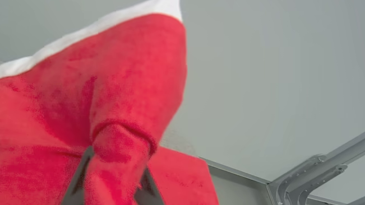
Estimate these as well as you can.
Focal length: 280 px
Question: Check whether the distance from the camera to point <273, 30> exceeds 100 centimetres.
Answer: no

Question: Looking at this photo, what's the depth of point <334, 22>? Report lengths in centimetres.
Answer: 60.1 centimetres

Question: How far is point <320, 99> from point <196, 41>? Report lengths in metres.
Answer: 0.321 metres

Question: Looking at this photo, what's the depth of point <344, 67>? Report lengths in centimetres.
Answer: 66.2 centimetres

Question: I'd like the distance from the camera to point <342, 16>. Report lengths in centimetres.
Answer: 59.4 centimetres

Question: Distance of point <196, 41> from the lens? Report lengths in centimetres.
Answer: 59.6 centimetres

